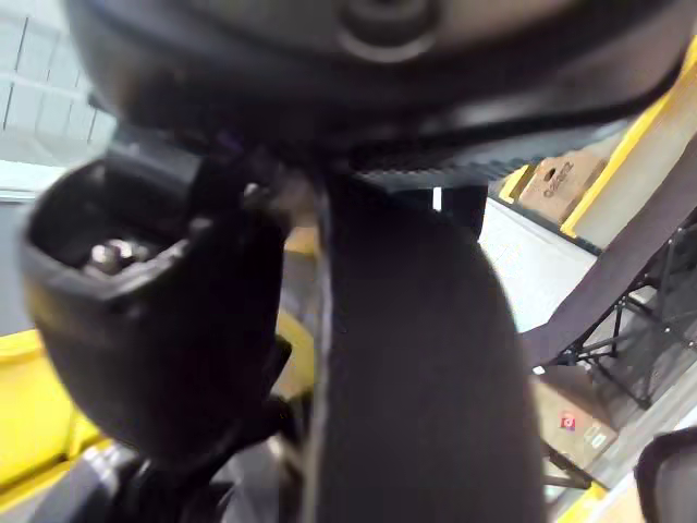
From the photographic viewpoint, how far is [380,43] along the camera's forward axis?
4.2 cm

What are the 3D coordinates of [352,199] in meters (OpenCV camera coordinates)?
(-0.001, -0.011, 0.055)

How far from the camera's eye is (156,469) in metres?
0.068

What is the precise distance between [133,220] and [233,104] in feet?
0.079

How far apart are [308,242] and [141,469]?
0.184 feet

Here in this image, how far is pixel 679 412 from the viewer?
1141 mm

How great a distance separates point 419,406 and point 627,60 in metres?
0.055

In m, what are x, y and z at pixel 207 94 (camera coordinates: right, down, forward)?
(-0.021, -0.025, 0.047)

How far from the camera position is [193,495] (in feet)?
0.263

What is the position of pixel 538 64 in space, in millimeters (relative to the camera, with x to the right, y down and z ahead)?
(24, -27, 43)

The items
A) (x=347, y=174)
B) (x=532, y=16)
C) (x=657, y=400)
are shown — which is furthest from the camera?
(x=657, y=400)

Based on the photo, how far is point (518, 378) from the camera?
48mm

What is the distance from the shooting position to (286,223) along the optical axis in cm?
6.2

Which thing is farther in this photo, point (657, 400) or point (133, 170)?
point (657, 400)

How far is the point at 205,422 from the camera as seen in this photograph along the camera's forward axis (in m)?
0.066

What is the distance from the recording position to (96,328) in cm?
4.8

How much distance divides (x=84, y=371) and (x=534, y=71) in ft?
0.266

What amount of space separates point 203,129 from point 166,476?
7.3 cm

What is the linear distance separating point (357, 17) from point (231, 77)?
1.9 centimetres

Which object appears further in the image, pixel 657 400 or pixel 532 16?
pixel 657 400

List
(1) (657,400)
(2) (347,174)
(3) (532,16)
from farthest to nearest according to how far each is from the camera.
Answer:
(1) (657,400) > (2) (347,174) > (3) (532,16)

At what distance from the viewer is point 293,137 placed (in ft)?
0.177
